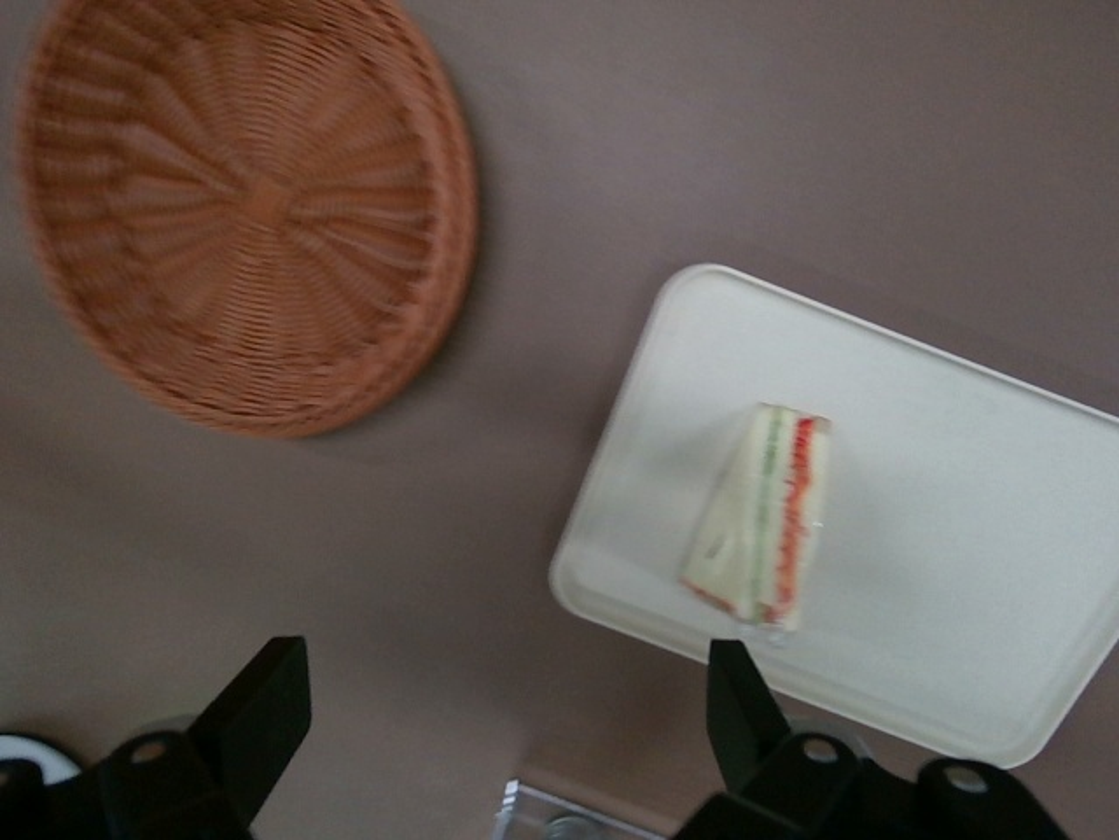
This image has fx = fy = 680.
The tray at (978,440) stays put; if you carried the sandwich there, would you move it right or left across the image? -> right
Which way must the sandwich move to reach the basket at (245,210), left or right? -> left
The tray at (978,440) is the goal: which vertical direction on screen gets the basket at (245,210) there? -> down
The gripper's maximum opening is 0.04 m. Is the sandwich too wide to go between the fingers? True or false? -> true
